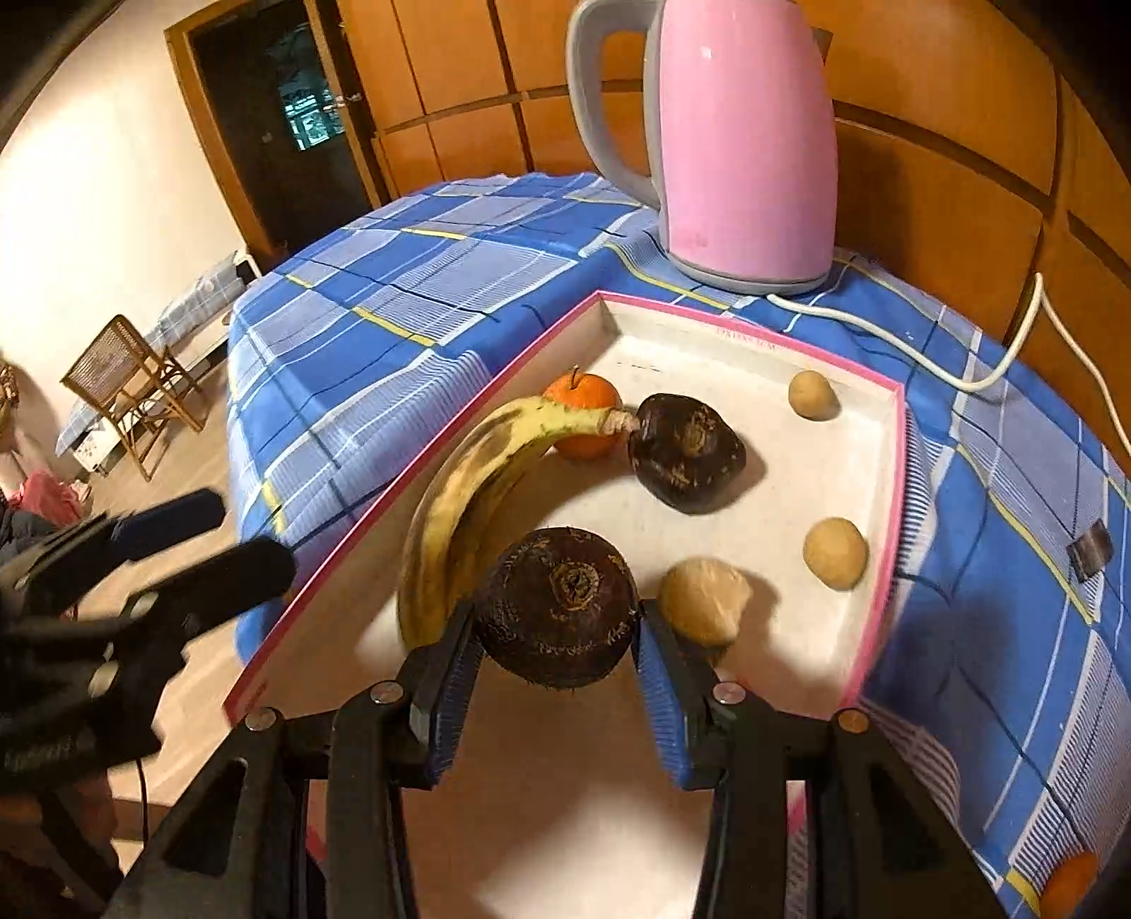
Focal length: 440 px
Planning a pinch grasp: is the dark round fruit near (555, 607) narrower than the 80mm finger gap?
Answer: yep
Any idea how far the dark round fruit near (555, 607) is from the pink-rimmed white tray near (555, 792) (millimeters)?
Answer: 76
